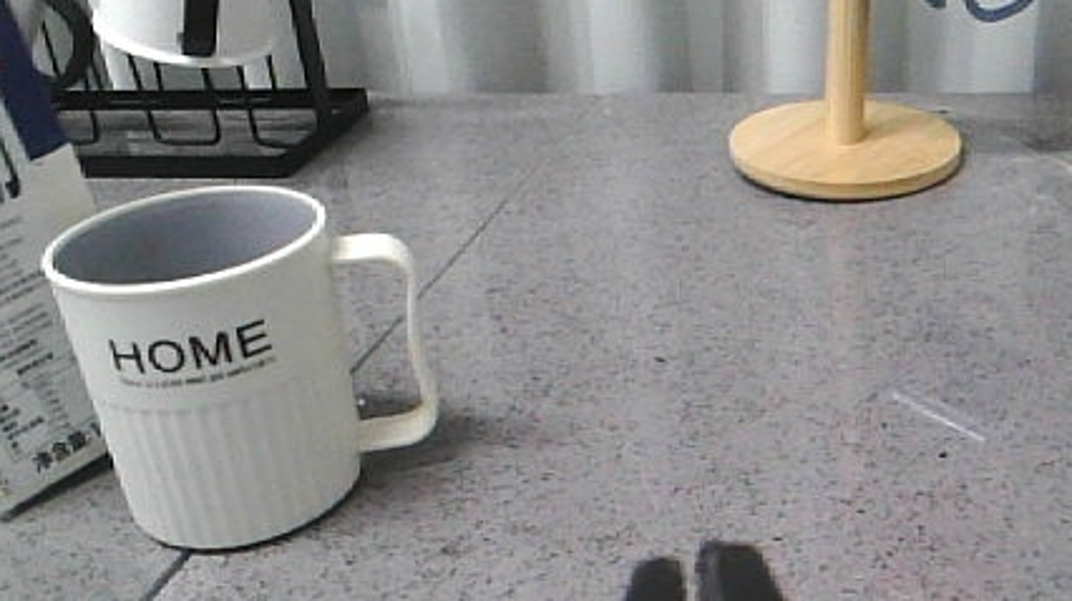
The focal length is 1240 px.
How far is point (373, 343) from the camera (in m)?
0.523
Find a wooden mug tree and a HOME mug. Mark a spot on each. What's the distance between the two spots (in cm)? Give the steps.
Wooden mug tree: at (836, 149), depth ≈ 66.8 cm
HOME mug: at (195, 290), depth ≈ 35.2 cm
Offset across the image ≈ 23.4 cm
Depth offset = 66.8 - 35.2 = 31.6 cm
Straight-line distance = √(offset across the image² + depth offset²) = √(23.4² + 31.6²) = 39.3 cm
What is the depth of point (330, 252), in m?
0.392
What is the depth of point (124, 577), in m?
0.387
